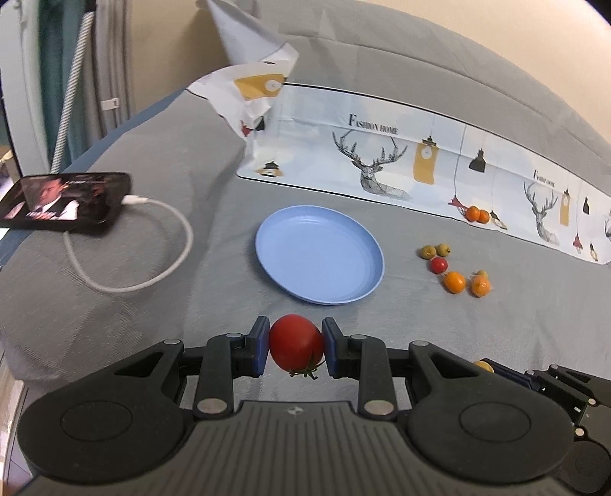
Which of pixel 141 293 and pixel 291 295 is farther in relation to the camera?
pixel 291 295

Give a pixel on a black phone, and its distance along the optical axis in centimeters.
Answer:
(65,206), 18.7 centimeters

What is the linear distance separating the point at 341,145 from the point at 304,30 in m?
0.300

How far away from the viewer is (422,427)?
0.164 feet

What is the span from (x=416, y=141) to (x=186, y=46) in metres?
0.722

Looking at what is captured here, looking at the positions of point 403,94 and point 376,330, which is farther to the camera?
point 403,94

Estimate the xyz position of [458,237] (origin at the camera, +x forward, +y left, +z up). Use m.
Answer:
(0.547, -0.347, 0.038)

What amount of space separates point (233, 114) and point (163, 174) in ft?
0.860

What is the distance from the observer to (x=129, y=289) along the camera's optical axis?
180 mm

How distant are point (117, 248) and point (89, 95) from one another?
2.232ft

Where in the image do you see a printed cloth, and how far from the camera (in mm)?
(382, 160), 661 mm

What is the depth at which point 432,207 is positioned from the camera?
23.81 inches

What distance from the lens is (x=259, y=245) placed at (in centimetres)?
40.3

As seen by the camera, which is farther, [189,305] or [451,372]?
[189,305]

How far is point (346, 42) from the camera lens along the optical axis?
508 millimetres

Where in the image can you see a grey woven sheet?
[191, 229]

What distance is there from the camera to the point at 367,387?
0.069 metres

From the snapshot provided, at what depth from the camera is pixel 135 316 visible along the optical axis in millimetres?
211

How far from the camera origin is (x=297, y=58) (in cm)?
53.2

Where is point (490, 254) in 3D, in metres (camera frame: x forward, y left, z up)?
(0.526, -0.427, 0.002)
